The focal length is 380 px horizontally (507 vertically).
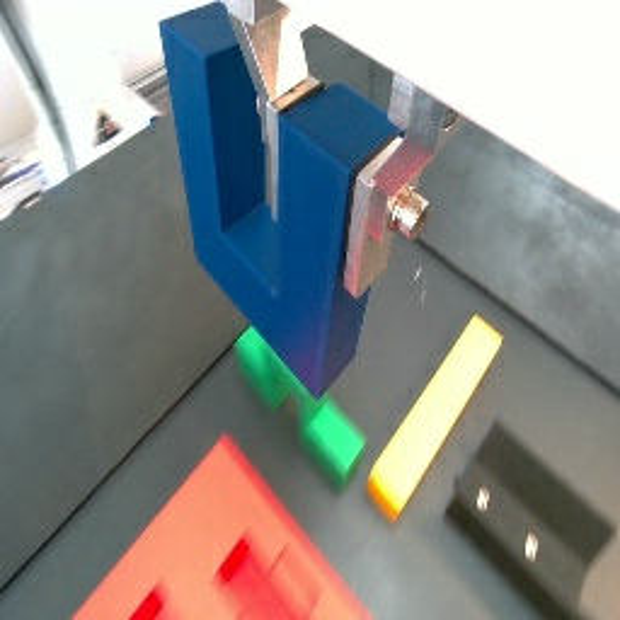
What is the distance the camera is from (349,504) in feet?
1.261

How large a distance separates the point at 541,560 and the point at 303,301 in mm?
345

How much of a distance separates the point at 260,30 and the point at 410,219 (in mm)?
66

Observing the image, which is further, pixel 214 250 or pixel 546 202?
pixel 546 202

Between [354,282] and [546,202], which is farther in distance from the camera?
[546,202]

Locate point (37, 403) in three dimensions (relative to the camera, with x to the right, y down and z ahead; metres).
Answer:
(-0.250, 0.064, 0.354)

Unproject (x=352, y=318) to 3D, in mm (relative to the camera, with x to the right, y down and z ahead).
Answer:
(23, 2, 175)

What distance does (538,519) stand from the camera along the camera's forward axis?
371 millimetres

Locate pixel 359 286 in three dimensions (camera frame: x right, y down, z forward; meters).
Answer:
(0.021, -0.007, 0.141)

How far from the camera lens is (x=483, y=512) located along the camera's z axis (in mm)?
336

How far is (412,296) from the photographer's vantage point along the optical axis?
513 mm

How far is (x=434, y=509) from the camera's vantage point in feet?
1.255

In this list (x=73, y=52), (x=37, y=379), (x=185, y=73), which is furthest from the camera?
(x=73, y=52)

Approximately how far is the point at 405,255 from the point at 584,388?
25.0 centimetres

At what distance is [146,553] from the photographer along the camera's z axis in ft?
1.021

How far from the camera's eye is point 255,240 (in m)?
0.197

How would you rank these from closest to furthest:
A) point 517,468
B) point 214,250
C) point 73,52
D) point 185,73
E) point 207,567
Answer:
1. point 185,73
2. point 214,250
3. point 207,567
4. point 517,468
5. point 73,52

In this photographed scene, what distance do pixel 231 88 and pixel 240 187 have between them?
39 mm

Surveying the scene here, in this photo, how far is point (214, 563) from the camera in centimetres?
30.9

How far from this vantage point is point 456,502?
1.153ft

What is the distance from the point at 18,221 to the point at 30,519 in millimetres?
208

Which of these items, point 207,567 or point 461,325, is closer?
point 207,567

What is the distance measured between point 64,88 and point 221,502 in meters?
0.393
